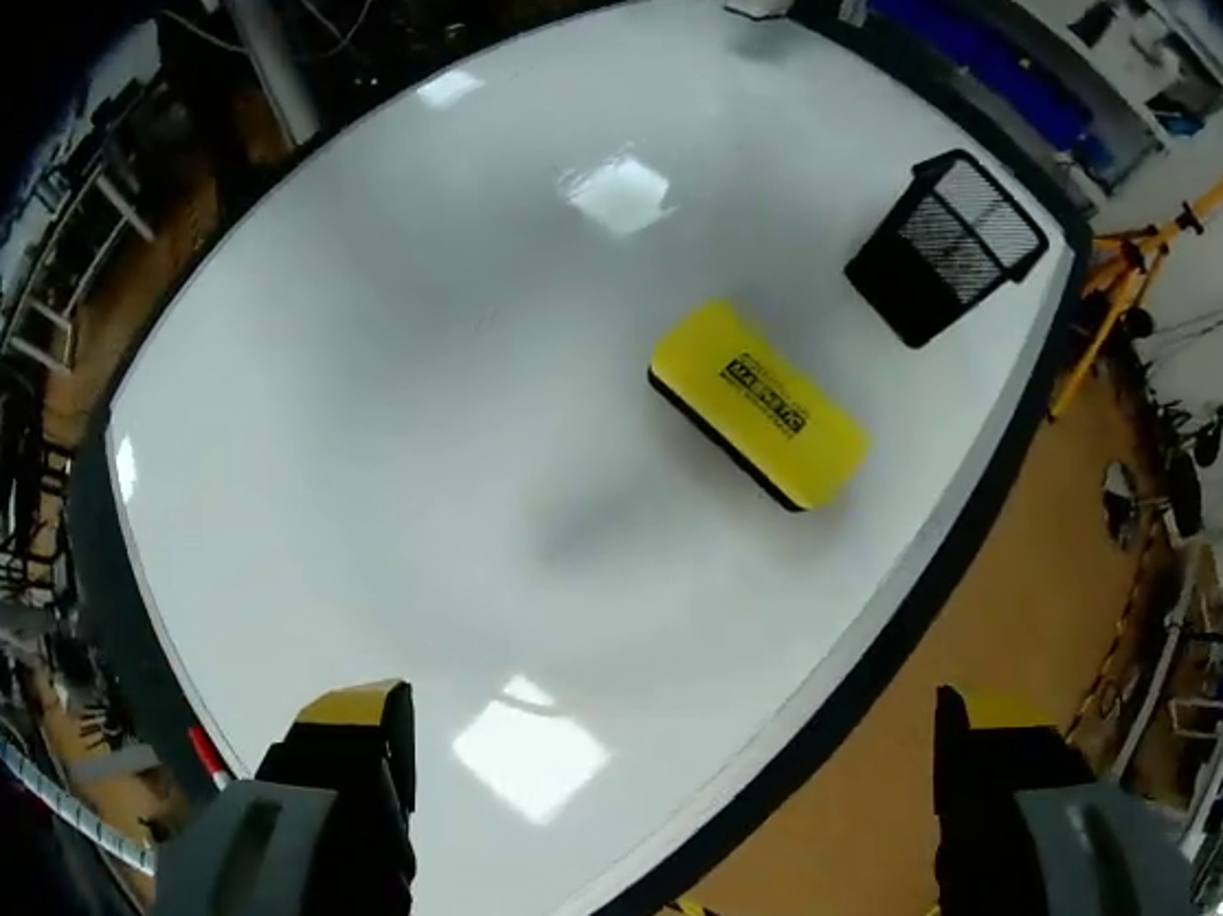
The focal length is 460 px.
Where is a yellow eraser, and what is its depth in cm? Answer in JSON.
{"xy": [747, 398], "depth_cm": 20.9}
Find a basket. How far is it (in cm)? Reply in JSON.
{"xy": [958, 238], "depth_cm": 17.5}
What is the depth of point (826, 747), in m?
0.216
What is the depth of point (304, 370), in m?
0.211
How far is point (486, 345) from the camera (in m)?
0.227
